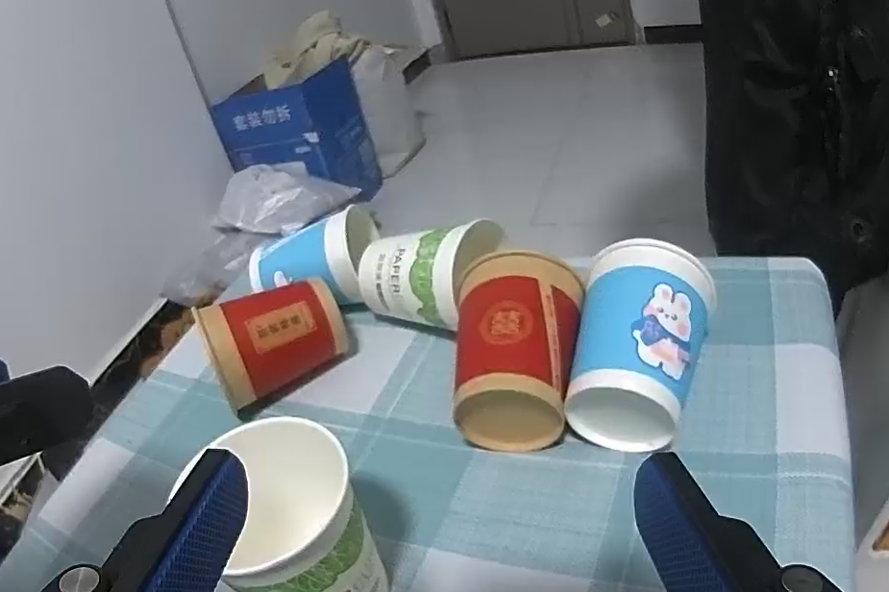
Prompt: Dragging both straight at the camera, does the white cup at 303,555 reach it before the red cup at 271,339?
Response: yes

Prompt: Treated as a south-up map, would the white cup at 303,555 lie to the north of the red cup at 271,339?
Response: yes

Prompt: Which way should the camera turn, left or right, for the red cup at 271,339 to leave the frame before whatever is at the centre of the current view does?
Response: right

